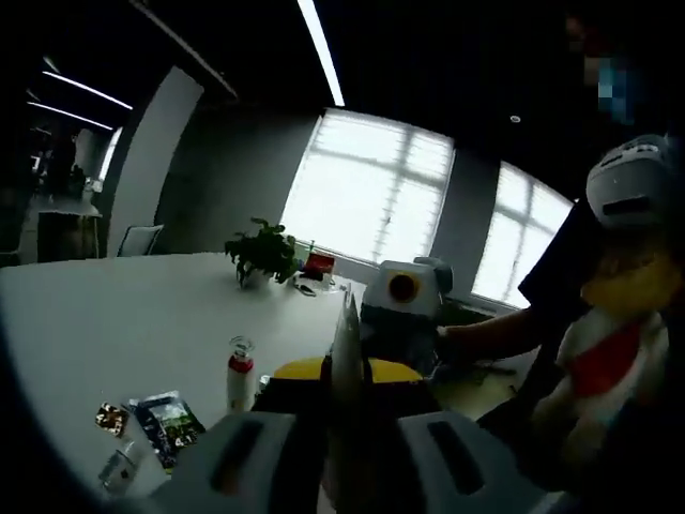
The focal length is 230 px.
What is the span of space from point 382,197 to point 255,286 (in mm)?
1881

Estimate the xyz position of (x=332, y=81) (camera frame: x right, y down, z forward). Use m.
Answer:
(-0.143, -1.739, 1.763)

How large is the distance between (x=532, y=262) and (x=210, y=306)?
334.2 cm

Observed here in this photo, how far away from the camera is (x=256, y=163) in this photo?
2.623 meters

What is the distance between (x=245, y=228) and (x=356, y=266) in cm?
148.6

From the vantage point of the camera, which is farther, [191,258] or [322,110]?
[322,110]

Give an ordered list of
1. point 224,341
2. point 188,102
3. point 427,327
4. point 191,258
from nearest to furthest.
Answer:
1. point 427,327
2. point 224,341
3. point 191,258
4. point 188,102

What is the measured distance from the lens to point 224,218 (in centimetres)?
268.6

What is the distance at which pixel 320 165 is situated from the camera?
2595mm

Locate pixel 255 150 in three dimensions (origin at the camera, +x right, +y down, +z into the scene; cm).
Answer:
(-122.5, -141.4, 261.7)

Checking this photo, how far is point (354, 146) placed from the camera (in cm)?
252.7

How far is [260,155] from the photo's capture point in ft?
8.576

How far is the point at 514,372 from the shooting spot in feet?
7.218

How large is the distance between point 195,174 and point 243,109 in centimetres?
121.2

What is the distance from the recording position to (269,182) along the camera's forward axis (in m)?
2.620

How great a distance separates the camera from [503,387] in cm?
186.7

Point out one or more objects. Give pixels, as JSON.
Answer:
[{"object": "white tabletop", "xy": [118, 321]}, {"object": "thin edge-on crimp", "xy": [345, 353]}]

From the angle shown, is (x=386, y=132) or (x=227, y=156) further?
(x=227, y=156)
